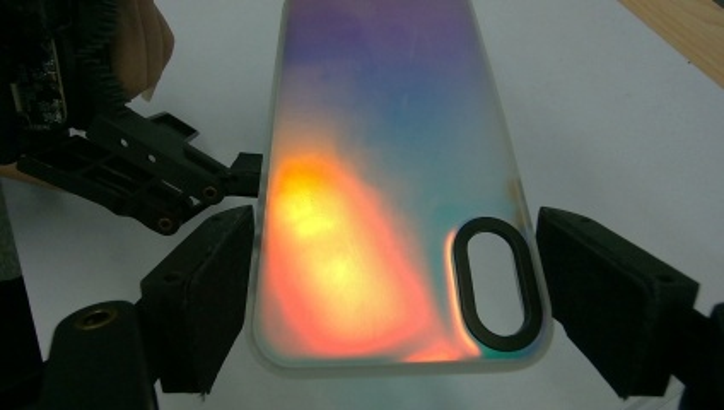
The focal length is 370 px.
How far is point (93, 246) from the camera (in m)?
0.25
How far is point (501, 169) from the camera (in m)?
0.09
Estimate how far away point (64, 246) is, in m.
0.25
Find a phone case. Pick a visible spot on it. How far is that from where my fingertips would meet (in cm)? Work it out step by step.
Where the fingertips would meet: pixel (390, 225), depth ~ 11.2 cm
Phone case: pixel (390, 176), depth ~ 8.9 cm
Forward = object depth - fingertip depth = 8.9 - 11.2 = -2.3 cm
Right of the fingertips ~ -0.2 cm
Down from the fingertips ~ -1.3 cm
Distance = sqrt(forward**2 + right**2 + down**2) = sqrt((-2.3)**2 + (-0.2)**2 + (-1.3)**2) = 2.6 cm
